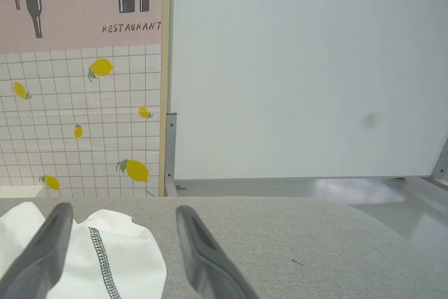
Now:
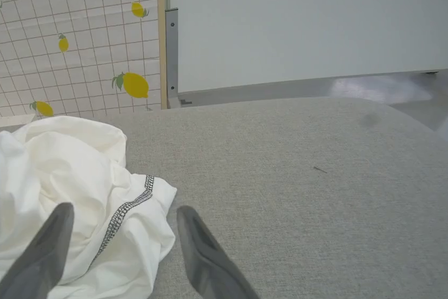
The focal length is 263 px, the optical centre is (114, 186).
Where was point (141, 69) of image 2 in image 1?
[143, 157]
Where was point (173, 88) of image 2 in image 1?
[170, 175]
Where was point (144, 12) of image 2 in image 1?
[149, 115]
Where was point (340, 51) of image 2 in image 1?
[317, 157]
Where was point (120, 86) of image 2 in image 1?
[123, 169]
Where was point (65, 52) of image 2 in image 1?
[78, 138]
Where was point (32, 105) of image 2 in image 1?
[41, 178]
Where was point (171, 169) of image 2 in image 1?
[169, 251]
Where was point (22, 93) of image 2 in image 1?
[34, 167]
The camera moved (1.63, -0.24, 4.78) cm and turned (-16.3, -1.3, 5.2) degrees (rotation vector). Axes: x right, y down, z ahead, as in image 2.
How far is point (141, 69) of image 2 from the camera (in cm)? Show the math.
In image 1: (143, 157)
Lens distortion: small
With the camera's turn undone = (143, 157) rotated by (16.3, 1.3, -5.2) degrees = (145, 73)
Parallax in x = 145 − 141 = 4 px, too small to triangulate
Depth ≈ 82.8 cm
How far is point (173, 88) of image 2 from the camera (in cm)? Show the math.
In image 1: (170, 175)
Lens distortion: small
With the camera's turn undone = (170, 175) rotated by (16.3, 1.3, -5.2) degrees = (175, 91)
Parallax in y = 91 − 88 = 3 px, too small to triangulate
Depth ≈ 97.6 cm
